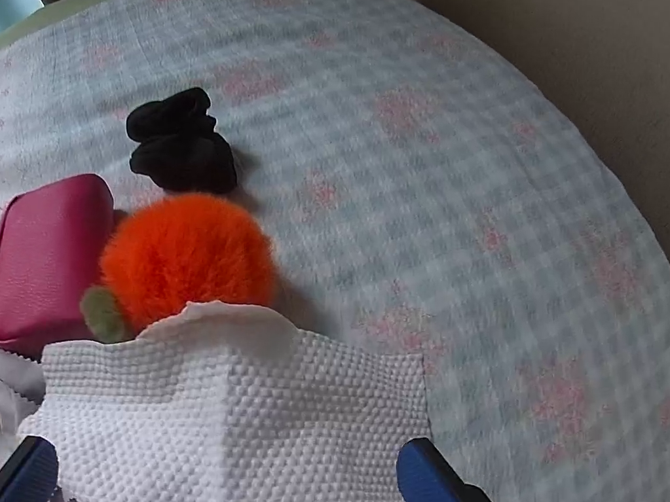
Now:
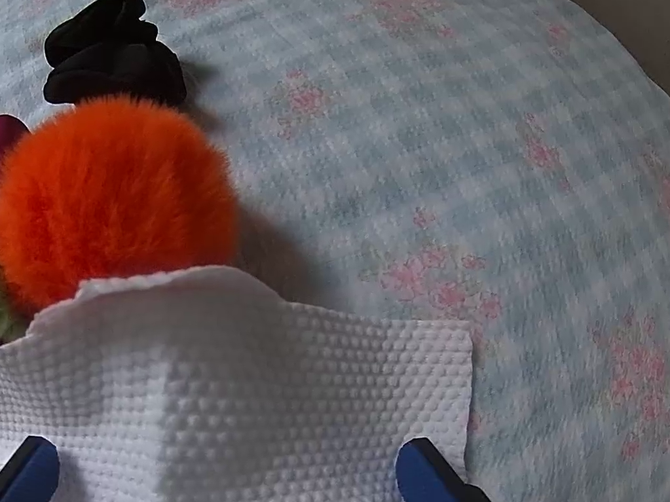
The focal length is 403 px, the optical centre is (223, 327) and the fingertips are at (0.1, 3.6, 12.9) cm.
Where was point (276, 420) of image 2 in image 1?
[299, 404]
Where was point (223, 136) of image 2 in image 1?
[262, 217]
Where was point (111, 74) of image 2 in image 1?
[186, 161]
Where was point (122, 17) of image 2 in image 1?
[193, 113]
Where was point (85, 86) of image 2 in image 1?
[165, 167]
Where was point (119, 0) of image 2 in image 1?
[192, 99]
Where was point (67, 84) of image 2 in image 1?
[150, 163]
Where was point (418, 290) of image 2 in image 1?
[390, 336]
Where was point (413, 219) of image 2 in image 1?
[391, 288]
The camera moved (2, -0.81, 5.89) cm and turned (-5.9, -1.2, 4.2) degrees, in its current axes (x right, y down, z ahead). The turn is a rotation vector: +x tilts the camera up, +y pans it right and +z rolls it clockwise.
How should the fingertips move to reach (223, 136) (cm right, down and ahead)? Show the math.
Same point in image 1: (262, 217)
Lens distortion: large, but it has little effect on this depth
Without the rotation = (262, 217) rotated by (5.9, 1.2, -4.2) degrees = (262, 168)
Shift in x = 262 - 223 = 39 px
Pixels from centre = 262 - 223 = 39 px
Depth = (focal length · move right - pixels from centre · move ahead) / shift = (403 · 2 - 39 · 5.89) / 39 = (806 - 229.71) / 39 = 576.29 / 39 = 14.8 cm
Right of the camera ≈ 0.0 cm
Down from the camera ≈ -7.6 cm
Offset = (right, down, depth) - fingertips = (0.0, -7.6, 14.8) - (0.1, 3.6, 12.9) = (-0.1, -11.2, 1.9) cm
If I closed now, would that point be between the fingertips? no
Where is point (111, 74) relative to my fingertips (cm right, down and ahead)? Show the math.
Same point in image 1: (186, 161)
Lens distortion: too large to triangulate
Depth ≈ 12.4 cm
Right of the camera ≈ -4.2 cm
Down from the camera ≈ -9.4 cm
Offset = (right, down, depth) - fingertips = (-4.2, -9.4, 12.4) - (0.1, 3.6, 12.9) = (-4.3, -13.0, -0.5) cm
If I closed now, would that point be between the fingertips? no
